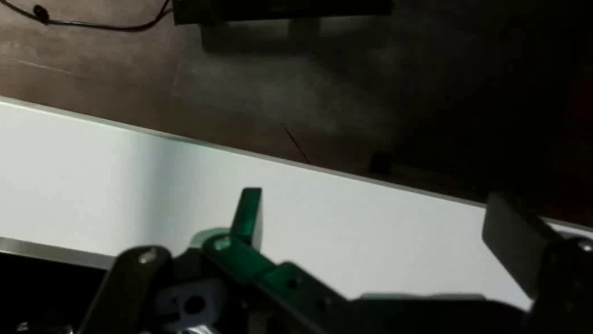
Q: How far is the spot at pixel <125, 311> from where the picture was taken (centimetres)?
A: 8.9 centimeters
Q: what is distance of the spot at pixel <51, 193> to the camera
(Unit: centimetres)
A: 47.8 centimeters
Q: Tell me if the spot at pixel <515, 216> is farther away than the spot at pixel <84, 177>. Reply YES or NO.
A: NO
Q: What's the distance from my viewpoint to the spot at pixel <50, 216> (centimetres)?
A: 48.3 centimeters
